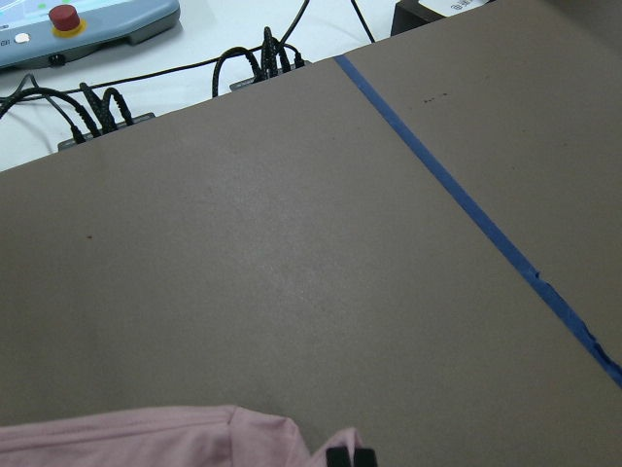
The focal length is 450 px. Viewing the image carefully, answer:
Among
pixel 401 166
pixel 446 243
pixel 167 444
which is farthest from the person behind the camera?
pixel 401 166

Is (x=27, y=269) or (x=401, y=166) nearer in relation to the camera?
(x=27, y=269)

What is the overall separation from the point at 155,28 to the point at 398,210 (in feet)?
1.359

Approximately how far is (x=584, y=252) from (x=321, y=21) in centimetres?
43.4

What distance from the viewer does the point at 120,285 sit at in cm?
25.0

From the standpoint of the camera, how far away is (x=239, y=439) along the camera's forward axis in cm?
20.3

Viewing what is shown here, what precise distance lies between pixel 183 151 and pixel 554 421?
0.875ft

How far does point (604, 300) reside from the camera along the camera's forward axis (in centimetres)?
24.9

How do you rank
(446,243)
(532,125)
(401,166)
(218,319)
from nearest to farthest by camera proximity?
(218,319) < (446,243) < (401,166) < (532,125)

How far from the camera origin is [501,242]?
26.9 cm

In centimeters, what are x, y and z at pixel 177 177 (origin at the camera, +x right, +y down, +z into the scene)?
(-8.8, -3.6, 29.3)

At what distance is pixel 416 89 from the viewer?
344 millimetres

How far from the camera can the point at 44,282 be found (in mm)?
250

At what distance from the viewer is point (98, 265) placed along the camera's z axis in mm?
257

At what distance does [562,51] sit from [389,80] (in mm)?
154

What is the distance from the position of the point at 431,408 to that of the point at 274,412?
0.075 metres

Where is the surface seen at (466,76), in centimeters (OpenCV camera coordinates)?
(12.1, -12.2, 35.4)

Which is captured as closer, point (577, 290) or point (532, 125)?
point (577, 290)

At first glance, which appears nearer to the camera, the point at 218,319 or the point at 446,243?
the point at 218,319

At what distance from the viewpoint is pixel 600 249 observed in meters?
0.267

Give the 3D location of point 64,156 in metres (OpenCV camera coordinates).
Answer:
(-0.167, -0.051, 0.302)

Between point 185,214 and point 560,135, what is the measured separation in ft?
0.868

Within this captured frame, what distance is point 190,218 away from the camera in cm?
27.6
